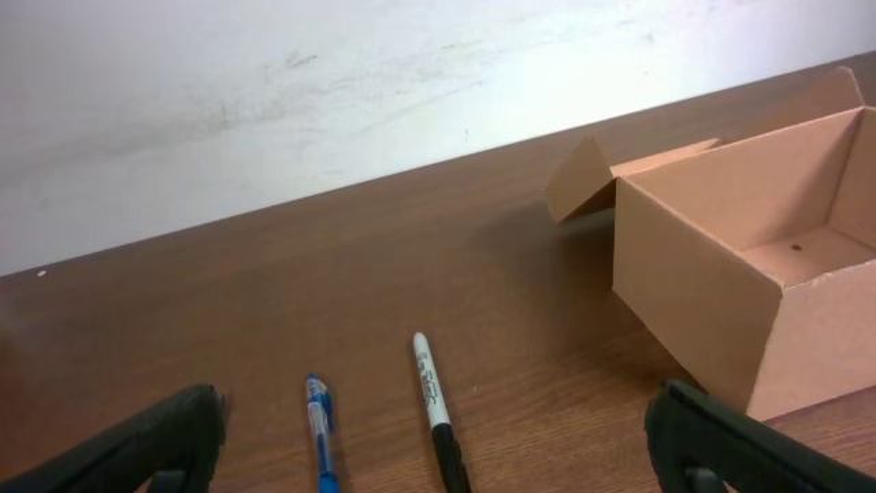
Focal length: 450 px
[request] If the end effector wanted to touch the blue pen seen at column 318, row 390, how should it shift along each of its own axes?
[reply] 3.4 inches to the left; 6.2 inches down; 6.6 inches forward
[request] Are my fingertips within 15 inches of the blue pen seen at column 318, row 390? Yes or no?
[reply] yes
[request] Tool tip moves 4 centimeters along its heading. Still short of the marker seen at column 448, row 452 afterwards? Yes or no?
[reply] yes
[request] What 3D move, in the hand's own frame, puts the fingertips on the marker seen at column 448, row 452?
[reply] 0.2 inches to the right; 5.8 inches down; 4.2 inches forward
